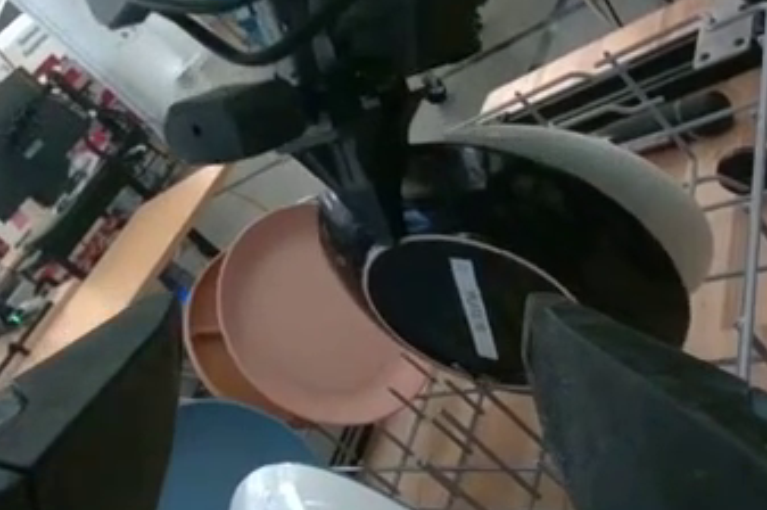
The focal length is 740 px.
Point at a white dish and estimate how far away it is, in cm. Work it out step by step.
Location: (629, 178)
Edges: (506, 125), (711, 252)
Apparent size = sqrt((711 - 506)**2 + (252 - 125)**2) = 241 px
Actual size ~ 12.9 cm
Depth = focal length * actual size / apparent size = 740 * 12.9 / 241 = 39.6 cm
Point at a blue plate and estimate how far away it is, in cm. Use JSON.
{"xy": [233, 440], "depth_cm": 53.5}
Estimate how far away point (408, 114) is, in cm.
38.9
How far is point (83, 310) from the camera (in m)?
2.276
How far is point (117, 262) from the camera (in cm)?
238.7
